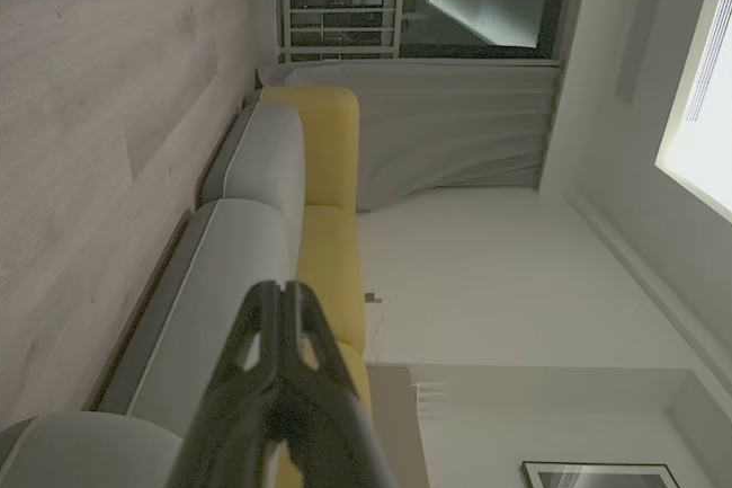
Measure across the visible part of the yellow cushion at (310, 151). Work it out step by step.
True size ≈ 67.4 cm
Opposite edges: (310, 86), (310, 203)
Size in the image = 203 - 86 = 117 px
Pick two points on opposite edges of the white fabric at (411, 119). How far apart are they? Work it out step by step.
True size ≈ 94.3 cm
Opposite edges: (410, 60), (413, 192)
Size in the image = √((413 - 410)² + (192 - 60)²) = 132 px
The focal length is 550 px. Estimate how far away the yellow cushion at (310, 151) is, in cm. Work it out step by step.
Depth = focal length × true size / size in the image = 550 × 67.4 / 117 = 316.8 cm
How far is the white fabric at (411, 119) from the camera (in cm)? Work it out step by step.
Depth = focal length × true size / size in the image = 550 × 94.3 / 132 = 392.9 cm
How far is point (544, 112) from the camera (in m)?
4.009
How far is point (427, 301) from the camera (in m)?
3.024
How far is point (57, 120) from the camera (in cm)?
103.1
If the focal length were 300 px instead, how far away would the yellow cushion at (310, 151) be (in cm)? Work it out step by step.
Depth = focal length × true size / size in the image = 300 × 67.4 / 117 = 172.8 cm
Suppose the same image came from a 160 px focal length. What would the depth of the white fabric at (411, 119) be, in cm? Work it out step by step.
Depth = focal length × true size / size in the image = 160 × 94.3 / 132 = 114.3 cm
